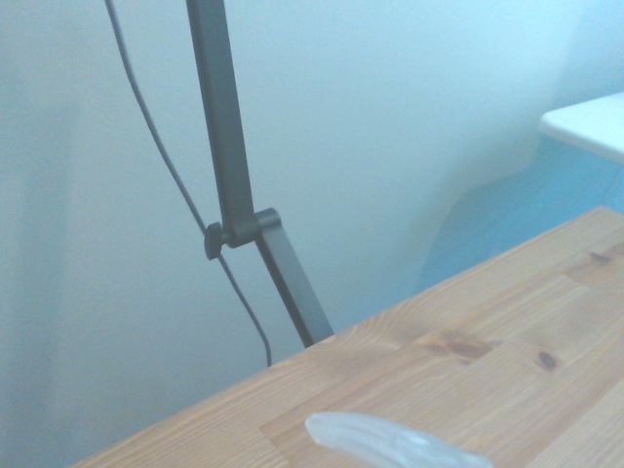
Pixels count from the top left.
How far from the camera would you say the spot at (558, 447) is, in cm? Approximately 40.0 cm.
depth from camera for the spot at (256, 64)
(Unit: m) Approximately 0.660 m.
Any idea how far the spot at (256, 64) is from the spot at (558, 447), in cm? Approximately 48.1 cm.
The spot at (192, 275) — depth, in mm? Approximately 751 mm.
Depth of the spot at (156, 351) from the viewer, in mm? Approximately 777 mm.
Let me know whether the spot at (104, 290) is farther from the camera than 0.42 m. Yes.
